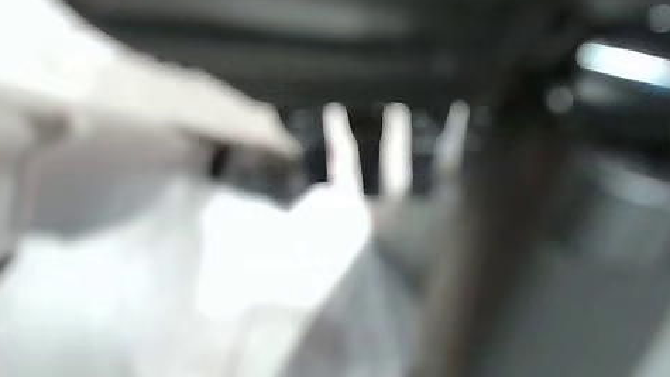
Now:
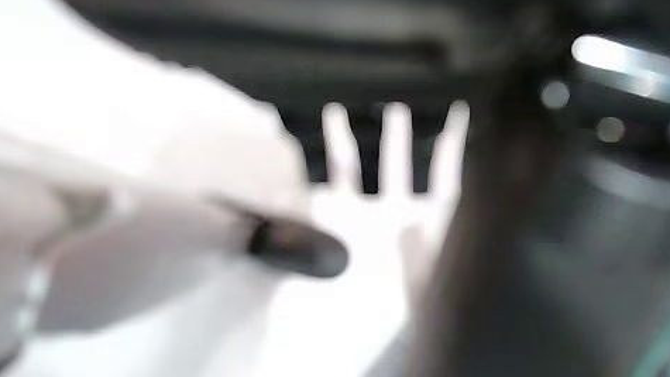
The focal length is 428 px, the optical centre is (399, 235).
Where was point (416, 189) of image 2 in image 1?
on the gripper
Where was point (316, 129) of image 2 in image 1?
on the gripper
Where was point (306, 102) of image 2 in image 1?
on the gripper
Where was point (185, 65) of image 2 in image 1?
on the gripper
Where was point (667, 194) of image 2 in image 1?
on the gripper
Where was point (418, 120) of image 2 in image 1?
on the gripper
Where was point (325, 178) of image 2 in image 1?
on the gripper
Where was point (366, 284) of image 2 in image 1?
[330, 205]
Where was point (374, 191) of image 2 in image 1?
on the gripper
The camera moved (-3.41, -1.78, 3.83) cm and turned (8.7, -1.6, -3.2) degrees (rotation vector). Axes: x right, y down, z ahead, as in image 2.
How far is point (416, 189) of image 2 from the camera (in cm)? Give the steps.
Same point in image 1: it moves with the camera, so can't triangulate
Estimated depth ~ 19.1 cm
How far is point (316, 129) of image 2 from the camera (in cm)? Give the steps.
Same point in image 1: it moves with the camera, so can't triangulate
Estimated depth ~ 13.8 cm
